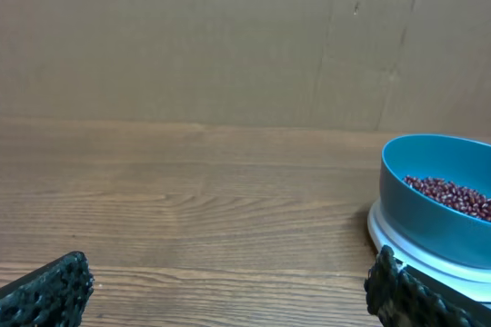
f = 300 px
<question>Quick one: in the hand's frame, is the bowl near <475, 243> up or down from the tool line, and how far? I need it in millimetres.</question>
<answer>Down 88 millimetres</answer>
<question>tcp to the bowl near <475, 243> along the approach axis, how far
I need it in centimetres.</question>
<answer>11.2 centimetres</answer>
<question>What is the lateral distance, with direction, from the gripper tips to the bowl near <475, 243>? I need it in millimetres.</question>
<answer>Right 193 millimetres</answer>
